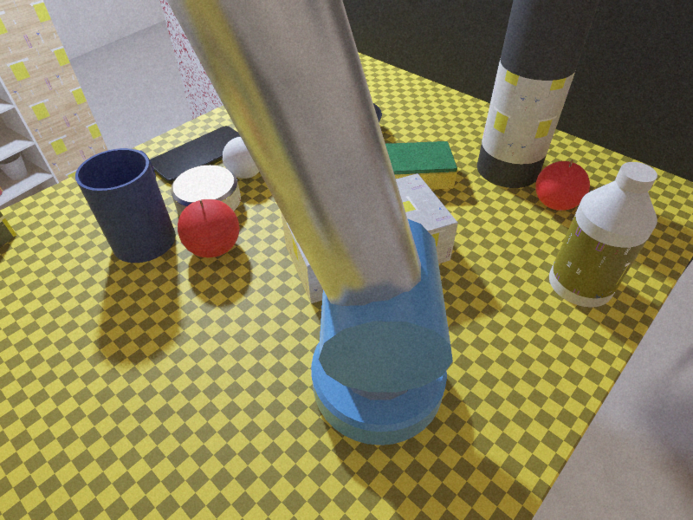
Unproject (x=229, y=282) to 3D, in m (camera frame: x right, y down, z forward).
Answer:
(-0.134, 0.026, 0.555)

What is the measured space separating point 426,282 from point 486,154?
382 millimetres

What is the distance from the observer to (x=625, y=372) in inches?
57.20

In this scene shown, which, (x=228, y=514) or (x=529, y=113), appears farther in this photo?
(x=529, y=113)

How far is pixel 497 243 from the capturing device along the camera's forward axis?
1.948ft

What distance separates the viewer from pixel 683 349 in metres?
1.504

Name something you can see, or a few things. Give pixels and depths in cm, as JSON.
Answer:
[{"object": "mug", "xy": [127, 204], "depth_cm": 51.9}, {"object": "sponge", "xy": [424, 162], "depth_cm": 65.1}, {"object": "phone", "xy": [193, 153], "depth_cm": 71.8}, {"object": "ball", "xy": [239, 159], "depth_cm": 64.8}]

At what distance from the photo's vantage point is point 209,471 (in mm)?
411

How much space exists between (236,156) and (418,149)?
0.248 m

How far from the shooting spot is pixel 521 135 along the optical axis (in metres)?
0.608

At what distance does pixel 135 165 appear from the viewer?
564 mm

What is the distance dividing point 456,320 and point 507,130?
0.262 m

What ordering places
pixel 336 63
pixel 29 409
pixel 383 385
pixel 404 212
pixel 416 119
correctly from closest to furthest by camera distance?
pixel 336 63 → pixel 404 212 → pixel 383 385 → pixel 29 409 → pixel 416 119

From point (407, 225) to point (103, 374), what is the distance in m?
0.348

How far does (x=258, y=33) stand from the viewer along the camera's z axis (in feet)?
0.638

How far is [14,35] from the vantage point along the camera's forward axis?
1652 mm

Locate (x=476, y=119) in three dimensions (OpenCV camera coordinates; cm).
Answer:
(21.2, -22.9, 79.0)

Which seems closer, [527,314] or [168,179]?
[527,314]
